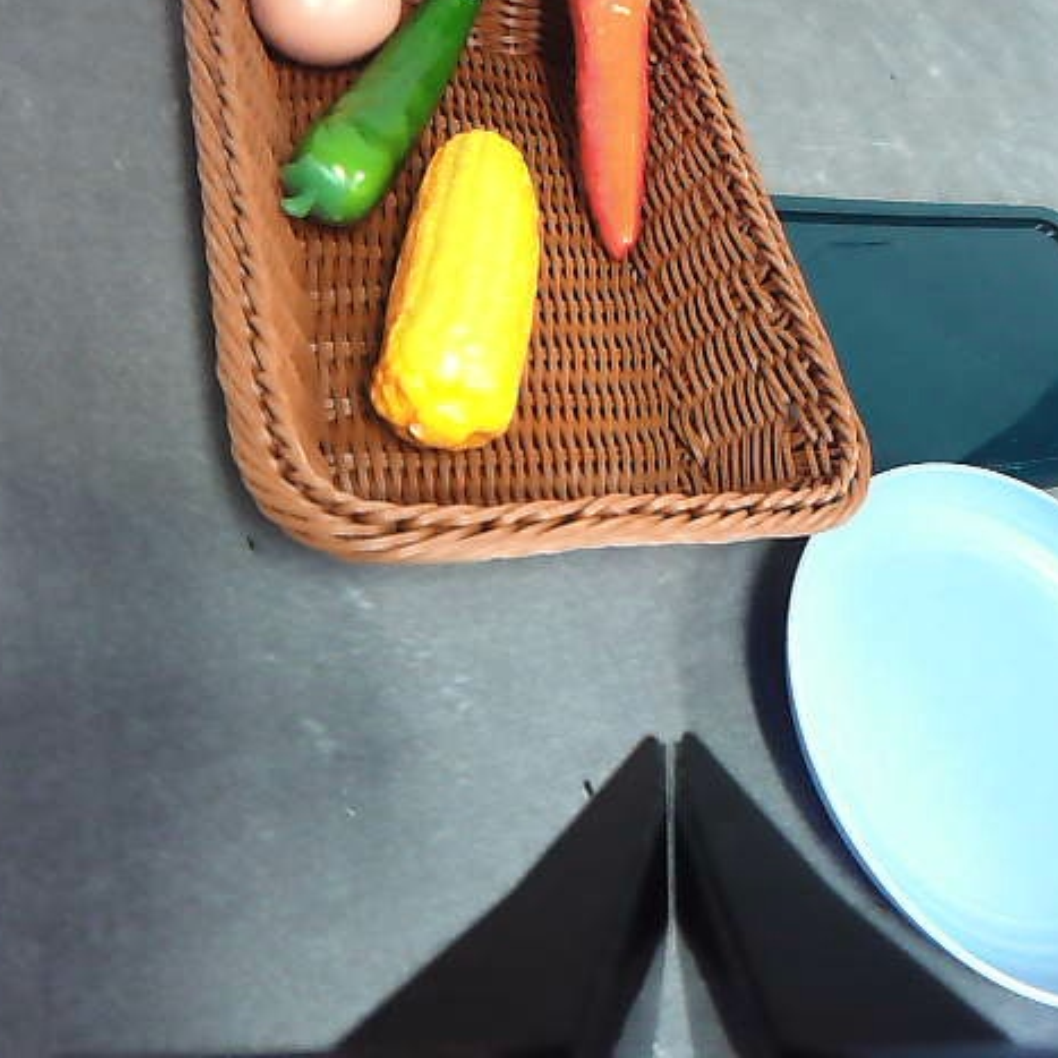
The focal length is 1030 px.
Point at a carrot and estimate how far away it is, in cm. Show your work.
Pixel: (606, 10)
Opposite edges: (578, 115), (649, 115)
Apparent size = 649 − 578 = 71 px
Actual size ≈ 2.9 cm
Distance = focal length × actual size / apparent size = 1030 × 2.9 / 71 = 42.1 cm
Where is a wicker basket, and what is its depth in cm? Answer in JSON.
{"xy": [687, 413], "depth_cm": 38.9}
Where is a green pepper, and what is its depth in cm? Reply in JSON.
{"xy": [345, 164], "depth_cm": 34.6}
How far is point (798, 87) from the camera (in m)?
0.566
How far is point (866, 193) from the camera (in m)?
0.541
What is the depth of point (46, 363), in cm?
31.9
